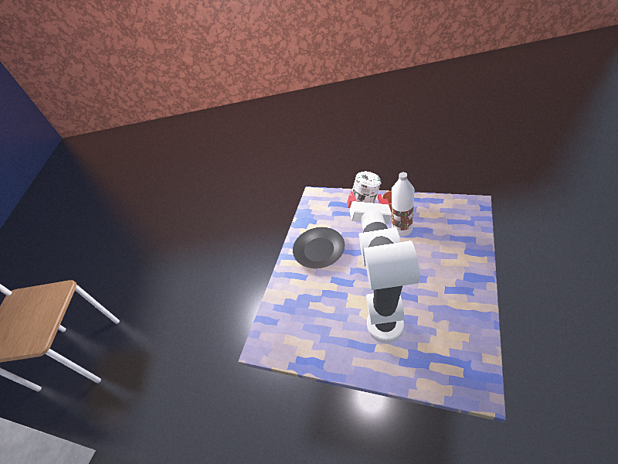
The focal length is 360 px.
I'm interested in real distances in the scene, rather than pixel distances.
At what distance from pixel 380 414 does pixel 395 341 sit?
0.679 m

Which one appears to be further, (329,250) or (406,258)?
(329,250)

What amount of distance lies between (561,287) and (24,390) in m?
3.162

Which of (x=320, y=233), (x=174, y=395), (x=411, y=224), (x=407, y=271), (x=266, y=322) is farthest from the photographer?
(x=174, y=395)

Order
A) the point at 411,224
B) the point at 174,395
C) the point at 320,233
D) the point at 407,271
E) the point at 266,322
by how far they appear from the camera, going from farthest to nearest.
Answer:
the point at 174,395, the point at 320,233, the point at 411,224, the point at 266,322, the point at 407,271

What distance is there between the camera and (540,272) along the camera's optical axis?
2.072 metres

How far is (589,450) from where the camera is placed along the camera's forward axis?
4.955 feet

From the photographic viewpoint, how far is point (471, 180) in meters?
2.640

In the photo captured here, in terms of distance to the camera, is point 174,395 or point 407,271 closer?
point 407,271

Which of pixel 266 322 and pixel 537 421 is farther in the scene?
pixel 537 421

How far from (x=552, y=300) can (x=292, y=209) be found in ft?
5.736

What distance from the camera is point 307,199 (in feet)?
6.012

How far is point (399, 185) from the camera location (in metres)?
1.391

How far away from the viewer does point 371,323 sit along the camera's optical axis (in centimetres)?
119.2

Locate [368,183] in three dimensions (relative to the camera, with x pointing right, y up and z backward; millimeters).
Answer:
(196, 160, -1201)

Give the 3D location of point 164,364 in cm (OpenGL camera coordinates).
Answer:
(-84.0, -77.3, -211.0)

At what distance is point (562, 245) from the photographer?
85.07 inches

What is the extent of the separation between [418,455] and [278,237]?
5.080 feet

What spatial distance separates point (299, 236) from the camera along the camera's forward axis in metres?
1.652

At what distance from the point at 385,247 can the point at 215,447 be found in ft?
5.011

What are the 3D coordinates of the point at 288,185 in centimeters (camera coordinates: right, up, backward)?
(-16.8, 37.6, -296.4)

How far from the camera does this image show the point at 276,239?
8.535 ft

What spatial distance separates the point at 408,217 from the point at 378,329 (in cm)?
48.4
